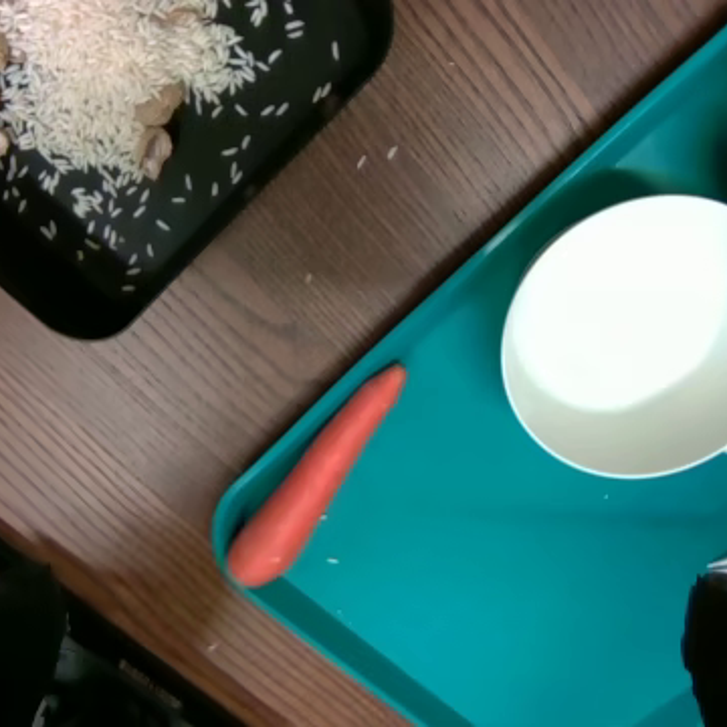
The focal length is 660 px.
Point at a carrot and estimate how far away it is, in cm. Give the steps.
Location: (273, 538)
Edge pixels: (240, 583), (402, 366)
Size in the image = √((402 - 240)² + (583 - 366)²) = 271 px
Actual size ≈ 13.4 cm
Depth = focal length · actual size / size in the image = 660 · 13.4 / 271 = 32.6 cm
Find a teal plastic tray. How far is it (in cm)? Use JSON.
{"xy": [497, 602], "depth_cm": 36.6}
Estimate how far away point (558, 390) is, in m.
0.305
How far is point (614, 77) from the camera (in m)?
0.273
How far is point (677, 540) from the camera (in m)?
0.350
